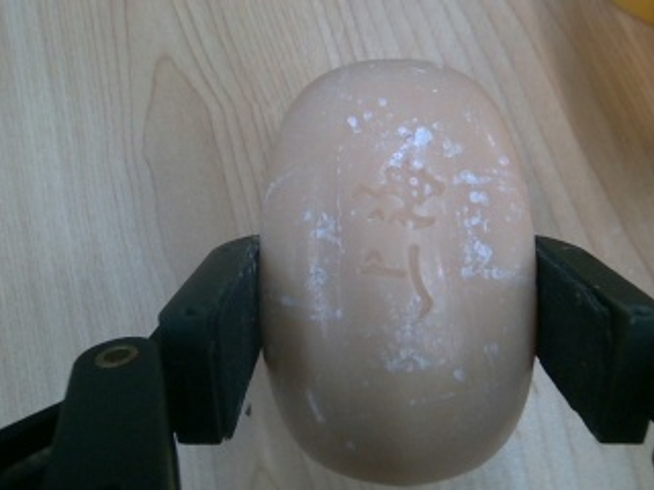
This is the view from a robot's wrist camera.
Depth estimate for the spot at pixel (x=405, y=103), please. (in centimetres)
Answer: The depth of the spot at pixel (x=405, y=103) is 8.3 centimetres.
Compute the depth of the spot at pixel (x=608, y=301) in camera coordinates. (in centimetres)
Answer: Looking through the camera, the spot at pixel (x=608, y=301) is about 6.7 centimetres away.
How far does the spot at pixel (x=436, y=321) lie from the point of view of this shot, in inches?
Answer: Seen from the camera, the spot at pixel (x=436, y=321) lies at a depth of 2.9 inches.
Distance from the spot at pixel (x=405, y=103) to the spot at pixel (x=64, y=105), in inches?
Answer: The vector from the spot at pixel (x=64, y=105) to the spot at pixel (x=405, y=103) has a length of 4.6 inches.
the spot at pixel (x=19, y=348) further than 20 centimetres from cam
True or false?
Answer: False.
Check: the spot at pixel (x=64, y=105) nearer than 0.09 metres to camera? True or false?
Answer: False.
